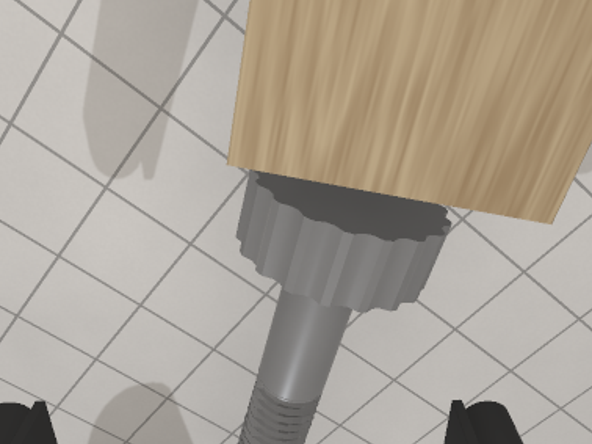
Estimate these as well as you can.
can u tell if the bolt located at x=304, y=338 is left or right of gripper Right.
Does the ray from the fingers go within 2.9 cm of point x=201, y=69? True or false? False.
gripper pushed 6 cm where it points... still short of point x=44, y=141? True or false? False.
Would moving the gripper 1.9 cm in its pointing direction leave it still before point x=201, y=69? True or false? True.
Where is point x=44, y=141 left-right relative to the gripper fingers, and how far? Left by 4.4 cm.
